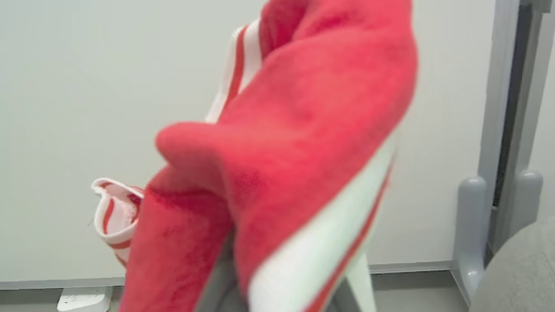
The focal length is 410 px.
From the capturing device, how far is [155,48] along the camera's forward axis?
0.550 m

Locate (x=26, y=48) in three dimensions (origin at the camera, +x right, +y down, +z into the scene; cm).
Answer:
(-34.8, -14.9, 56.3)

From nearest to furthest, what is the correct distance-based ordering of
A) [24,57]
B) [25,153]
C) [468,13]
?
[468,13] < [24,57] < [25,153]

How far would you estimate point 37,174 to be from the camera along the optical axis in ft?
2.143

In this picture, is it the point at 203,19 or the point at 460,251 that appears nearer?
the point at 203,19

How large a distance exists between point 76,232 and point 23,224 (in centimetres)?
9.7

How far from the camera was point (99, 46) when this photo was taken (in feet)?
1.822

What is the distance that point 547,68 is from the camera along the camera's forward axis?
1.740ft

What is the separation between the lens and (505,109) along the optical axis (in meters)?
0.563

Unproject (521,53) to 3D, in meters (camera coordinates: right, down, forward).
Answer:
(0.317, -0.134, 0.526)

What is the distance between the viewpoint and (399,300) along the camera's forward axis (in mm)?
719

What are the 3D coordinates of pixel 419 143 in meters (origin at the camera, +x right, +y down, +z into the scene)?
(0.204, -0.018, 0.583)

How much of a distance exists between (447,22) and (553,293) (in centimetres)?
34.8

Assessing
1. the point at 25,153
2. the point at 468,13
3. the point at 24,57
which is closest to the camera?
the point at 468,13

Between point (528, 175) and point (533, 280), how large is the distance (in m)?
0.339

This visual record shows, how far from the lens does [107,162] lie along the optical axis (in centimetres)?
63.5

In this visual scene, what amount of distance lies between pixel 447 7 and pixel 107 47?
442 millimetres

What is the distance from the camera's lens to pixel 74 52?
561 mm

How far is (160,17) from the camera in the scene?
0.533m

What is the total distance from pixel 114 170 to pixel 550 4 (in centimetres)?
64.5

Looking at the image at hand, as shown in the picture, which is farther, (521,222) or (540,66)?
(521,222)

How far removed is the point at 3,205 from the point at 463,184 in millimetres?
757

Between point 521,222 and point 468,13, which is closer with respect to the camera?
point 468,13
